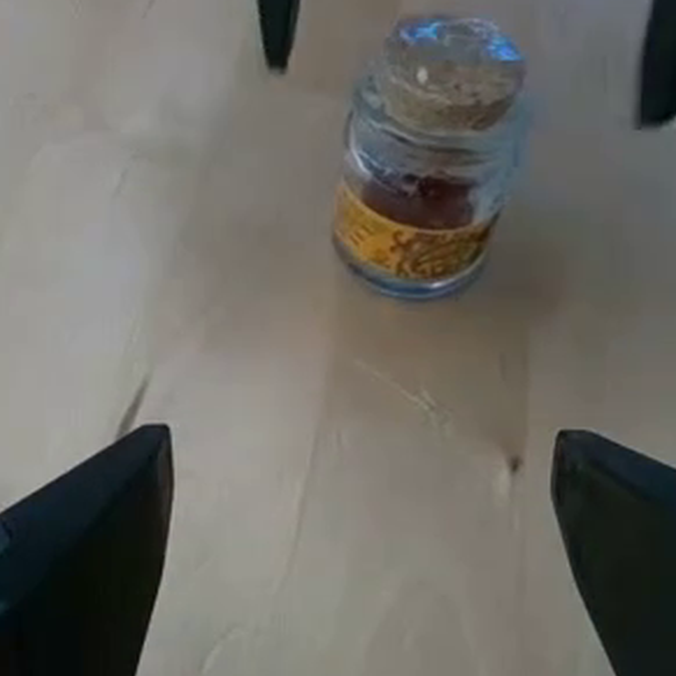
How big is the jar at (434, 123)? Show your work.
Real span ≈ 6.4 cm
Opposite edges: (410, 295), (450, 17)
Span in the image = √((450 − 410)² + (295 − 17)²) = 281 px
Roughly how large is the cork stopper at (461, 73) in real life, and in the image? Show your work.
Real span ≈ 3.1 cm
Opposite edges: (375, 73), (523, 73)
Span in the image = 523 − 375 = 148 px
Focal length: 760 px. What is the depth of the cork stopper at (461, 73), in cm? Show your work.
Depth = focal length × real span ÷ span in the image = 760 × 3.1 ÷ 148 = 15.9 cm
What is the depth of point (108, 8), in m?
0.253
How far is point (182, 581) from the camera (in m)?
0.153
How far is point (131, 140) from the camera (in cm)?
21.9
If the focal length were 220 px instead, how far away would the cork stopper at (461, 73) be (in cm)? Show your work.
Depth = focal length × real span ÷ span in the image = 220 × 3.1 ÷ 148 = 4.6 cm
